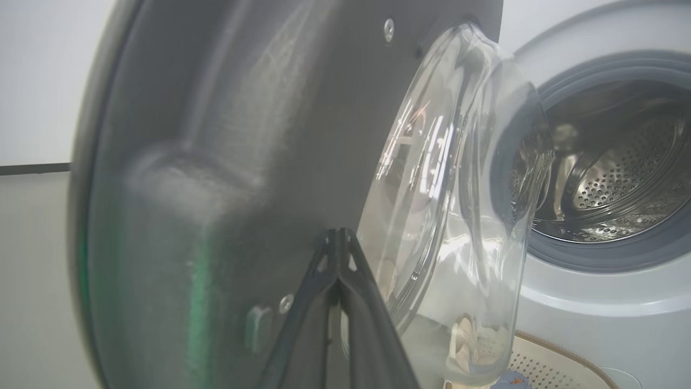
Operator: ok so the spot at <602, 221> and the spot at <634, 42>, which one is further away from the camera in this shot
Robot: It would be the spot at <602, 221>.
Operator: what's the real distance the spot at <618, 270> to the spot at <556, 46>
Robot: 0.355 meters
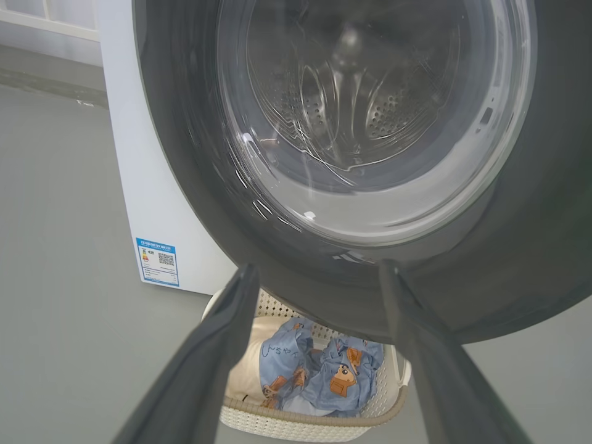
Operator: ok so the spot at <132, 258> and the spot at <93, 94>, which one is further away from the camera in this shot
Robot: It would be the spot at <93, 94>.
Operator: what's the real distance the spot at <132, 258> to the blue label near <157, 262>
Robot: 0.140 meters
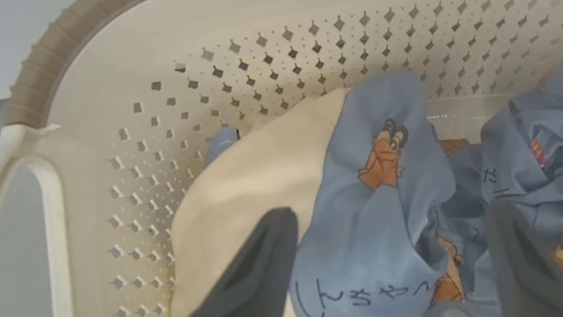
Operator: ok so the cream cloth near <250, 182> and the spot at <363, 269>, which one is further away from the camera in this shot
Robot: It would be the cream cloth near <250, 182>.
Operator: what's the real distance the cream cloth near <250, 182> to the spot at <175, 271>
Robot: 0.052 meters
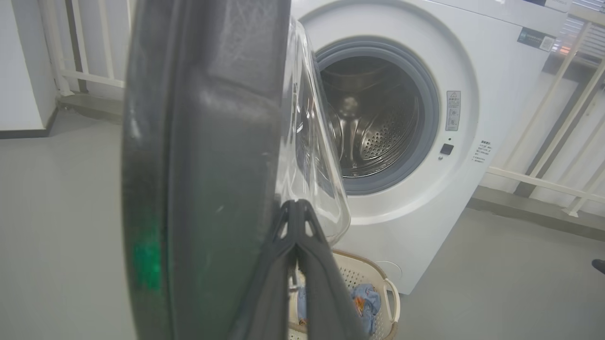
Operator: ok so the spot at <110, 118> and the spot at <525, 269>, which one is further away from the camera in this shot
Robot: It would be the spot at <110, 118>.
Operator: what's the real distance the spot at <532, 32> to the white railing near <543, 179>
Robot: 1.296 meters
